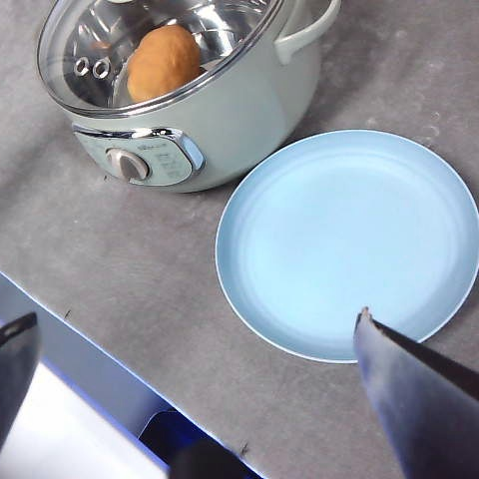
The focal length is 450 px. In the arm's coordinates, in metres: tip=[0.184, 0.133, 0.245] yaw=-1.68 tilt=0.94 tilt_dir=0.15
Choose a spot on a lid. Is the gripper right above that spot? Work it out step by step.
Lid: pixel (88, 42)
Going straight down, the gripper lands at: (305, 430)
Error right in the image ≈ -0.161 m
Error up in the image ≈ 0.354 m
Image right, in the arm's axes = (cos(yaw), sin(yaw)) = (cos(-1.68), sin(-1.68)) = (-0.109, -0.994)
Image up, in the arm's axes = (-sin(yaw), cos(yaw)) = (0.994, -0.109)
Move = error right × image right + error up × image up = -0.161 × (-0.109, -0.994) + 0.354 × (0.994, -0.109) = (0.369, 0.121) m
Target = tip + move = (0.184, 0.133) + (0.369, 0.121) = (0.553, 0.254) m
Length of the move = √(0.369² + 0.121²) = 0.388 m
Lined up (within 0.02 m)? 0.388 ≥ 0.02, so no
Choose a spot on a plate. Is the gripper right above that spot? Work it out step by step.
Plate: pixel (352, 220)
Going straight down, the gripper lands at: (305, 430)
Error right in the image ≈ 0.059 m
Error up in the image ≈ 0.159 m
Image right, in the arm's axes = (cos(yaw), sin(yaw)) = (cos(-1.68), sin(-1.68)) = (-0.109, -0.994)
Image up, in the arm's axes = (-sin(yaw), cos(yaw)) = (0.994, -0.109)
Move = error right × image right + error up × image up = 0.059 × (-0.109, -0.994) + 0.159 × (0.994, -0.109) = (0.152, -0.076) m
Target = tip + move = (0.184, 0.133) + (0.152, -0.076) = (0.336, 0.057) m
Length of the move = √(0.152² + (-0.076)²) = 0.170 m
Lined up (within 0.02 m)? 0.170 ≥ 0.02, so no
